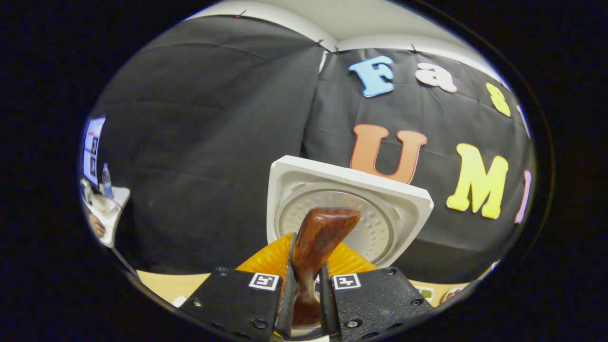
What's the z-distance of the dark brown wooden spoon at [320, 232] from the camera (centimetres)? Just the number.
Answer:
7.5
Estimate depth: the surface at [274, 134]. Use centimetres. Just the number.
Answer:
77.4
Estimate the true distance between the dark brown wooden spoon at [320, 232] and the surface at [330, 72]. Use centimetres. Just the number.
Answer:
100.9
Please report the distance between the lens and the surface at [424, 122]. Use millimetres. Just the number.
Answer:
467
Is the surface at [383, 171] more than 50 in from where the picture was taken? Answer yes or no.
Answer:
No
